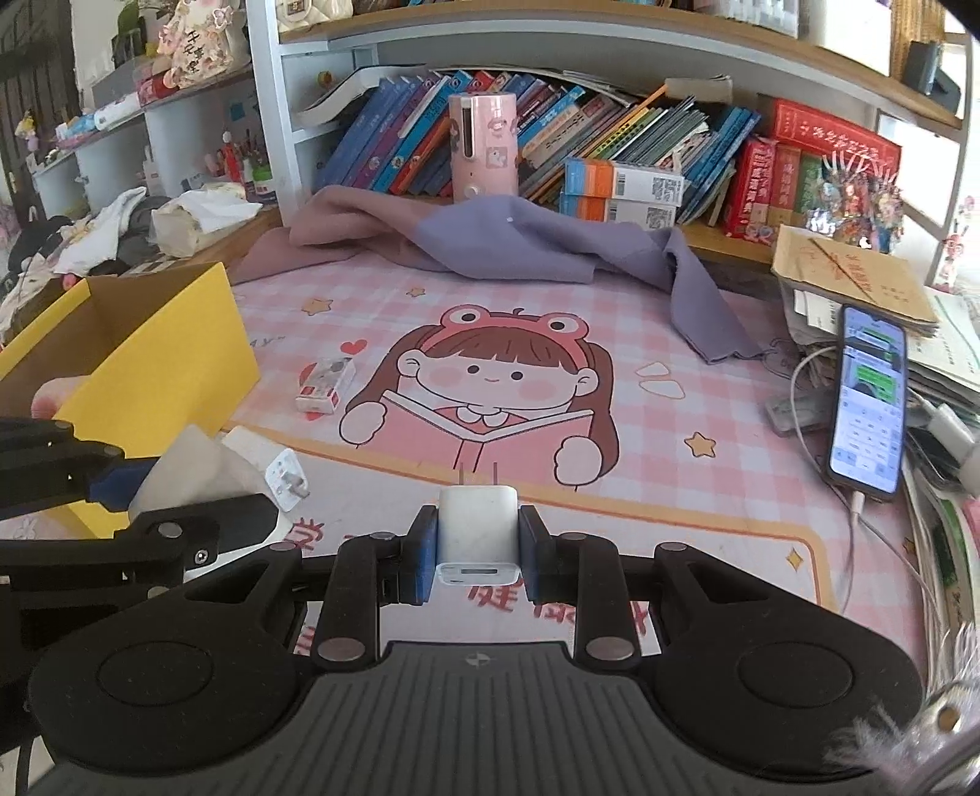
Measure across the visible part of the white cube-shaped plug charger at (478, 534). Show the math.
Actual span ≈ 3.1 cm
Edges: (478, 485), (478, 586)
Apparent span = 586 - 485 = 101 px
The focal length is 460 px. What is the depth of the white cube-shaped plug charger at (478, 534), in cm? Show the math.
Depth = focal length × actual span / apparent span = 460 × 3.1 / 101 = 14.1 cm
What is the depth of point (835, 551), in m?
0.23
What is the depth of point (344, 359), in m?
0.38
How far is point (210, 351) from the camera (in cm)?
31.6
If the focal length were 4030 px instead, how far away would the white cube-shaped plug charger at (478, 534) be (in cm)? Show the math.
Depth = focal length × actual span / apparent span = 4030 × 3.1 / 101 = 123.7 cm
